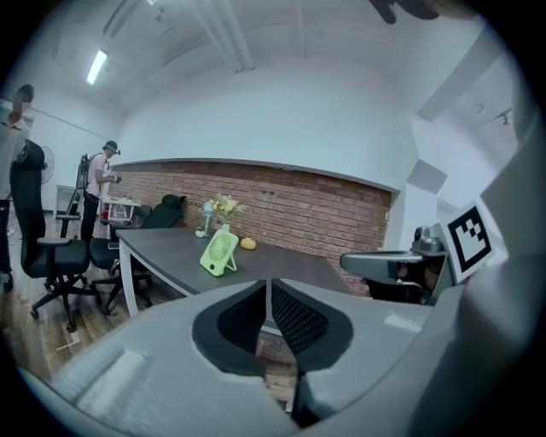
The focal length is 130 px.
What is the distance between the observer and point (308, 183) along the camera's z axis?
3.542ft

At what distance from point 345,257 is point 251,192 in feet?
3.63

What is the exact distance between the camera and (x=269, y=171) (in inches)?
45.30

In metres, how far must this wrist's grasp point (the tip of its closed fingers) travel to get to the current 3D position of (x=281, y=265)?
0.62

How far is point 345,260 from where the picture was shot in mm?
145

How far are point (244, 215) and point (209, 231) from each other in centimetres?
35.3

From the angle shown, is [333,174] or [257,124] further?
[257,124]

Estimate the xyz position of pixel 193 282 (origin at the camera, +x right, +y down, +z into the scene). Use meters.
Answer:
(-0.251, 0.208, 0.348)

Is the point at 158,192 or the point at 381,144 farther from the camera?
the point at 158,192

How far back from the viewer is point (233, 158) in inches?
42.39

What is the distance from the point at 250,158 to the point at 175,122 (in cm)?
142.2

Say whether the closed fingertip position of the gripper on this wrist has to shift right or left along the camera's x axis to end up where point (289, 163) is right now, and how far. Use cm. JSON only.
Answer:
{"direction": "right", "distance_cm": 13.4}

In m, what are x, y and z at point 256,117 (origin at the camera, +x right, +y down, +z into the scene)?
(-0.149, -0.962, 1.052)

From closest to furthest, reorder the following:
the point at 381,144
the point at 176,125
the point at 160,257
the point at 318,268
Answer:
the point at 160,257 → the point at 318,268 → the point at 381,144 → the point at 176,125

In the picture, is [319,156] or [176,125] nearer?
[319,156]

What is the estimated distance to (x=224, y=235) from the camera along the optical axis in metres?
0.50

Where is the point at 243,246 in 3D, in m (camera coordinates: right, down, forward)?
(-0.191, 0.196, 0.844)

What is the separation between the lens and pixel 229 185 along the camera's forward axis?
122.2 centimetres

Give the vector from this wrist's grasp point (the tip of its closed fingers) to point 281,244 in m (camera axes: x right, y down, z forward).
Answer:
(0.072, 0.186, 0.995)

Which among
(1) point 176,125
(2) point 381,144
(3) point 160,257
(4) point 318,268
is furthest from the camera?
(1) point 176,125

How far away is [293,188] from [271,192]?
0.20m

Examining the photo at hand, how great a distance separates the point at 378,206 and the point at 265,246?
3.456 ft

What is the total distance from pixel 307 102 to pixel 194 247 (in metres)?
1.51

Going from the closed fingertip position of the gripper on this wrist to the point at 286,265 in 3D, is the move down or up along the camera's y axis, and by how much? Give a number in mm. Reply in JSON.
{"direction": "down", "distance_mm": 220}

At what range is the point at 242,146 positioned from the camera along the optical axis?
106.5cm

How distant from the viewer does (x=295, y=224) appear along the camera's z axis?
1089 millimetres

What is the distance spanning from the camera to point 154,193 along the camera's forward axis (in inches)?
57.45
